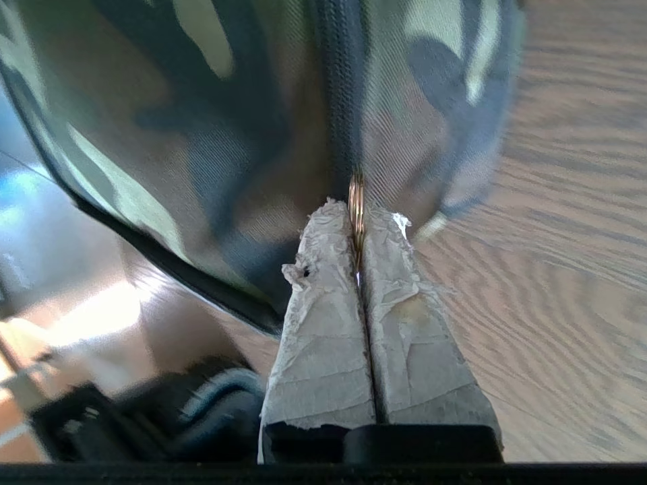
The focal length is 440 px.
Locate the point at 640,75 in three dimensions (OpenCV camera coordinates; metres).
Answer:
(0.157, -0.083, 0.215)

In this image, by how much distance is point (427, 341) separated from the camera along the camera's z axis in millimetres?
83

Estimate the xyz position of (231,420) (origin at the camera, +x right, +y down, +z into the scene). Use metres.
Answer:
(-0.120, 0.232, 0.561)

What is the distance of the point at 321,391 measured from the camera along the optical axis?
76 millimetres

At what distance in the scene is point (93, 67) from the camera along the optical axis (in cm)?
22.4

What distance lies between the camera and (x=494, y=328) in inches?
12.82

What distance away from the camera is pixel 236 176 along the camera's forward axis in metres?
0.18

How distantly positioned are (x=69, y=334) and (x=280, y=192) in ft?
5.33

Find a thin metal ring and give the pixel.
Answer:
(356, 201)

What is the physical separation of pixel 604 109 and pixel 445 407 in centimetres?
22.5

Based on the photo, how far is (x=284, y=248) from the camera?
0.18m

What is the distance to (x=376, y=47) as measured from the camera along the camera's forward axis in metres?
0.15

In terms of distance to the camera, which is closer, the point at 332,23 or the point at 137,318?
the point at 332,23

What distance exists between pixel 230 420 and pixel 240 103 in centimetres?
49.2

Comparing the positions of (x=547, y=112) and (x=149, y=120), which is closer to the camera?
(x=149, y=120)

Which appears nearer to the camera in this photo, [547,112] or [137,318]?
[547,112]

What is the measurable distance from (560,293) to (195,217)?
23.1 cm

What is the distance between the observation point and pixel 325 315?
0.290 feet
